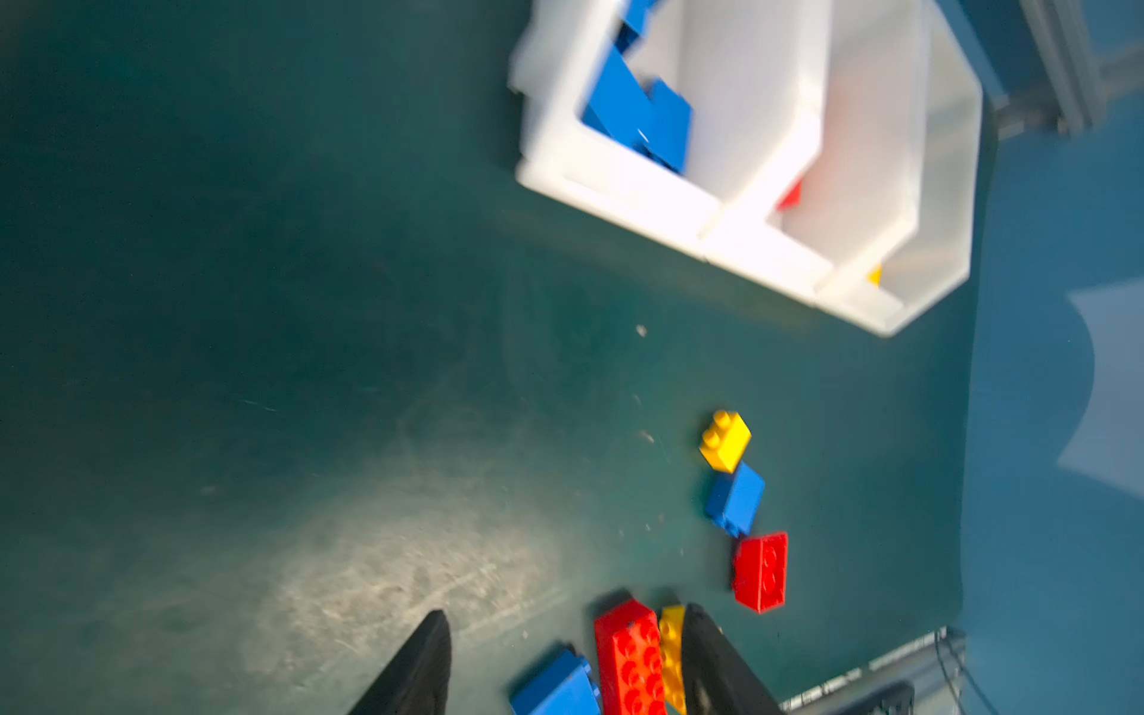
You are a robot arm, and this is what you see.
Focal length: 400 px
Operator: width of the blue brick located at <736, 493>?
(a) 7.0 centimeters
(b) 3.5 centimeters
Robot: (b)
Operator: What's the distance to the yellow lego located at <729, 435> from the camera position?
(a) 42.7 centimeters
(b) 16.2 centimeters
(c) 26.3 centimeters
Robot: (c)
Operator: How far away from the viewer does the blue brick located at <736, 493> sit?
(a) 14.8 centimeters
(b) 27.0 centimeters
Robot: (b)
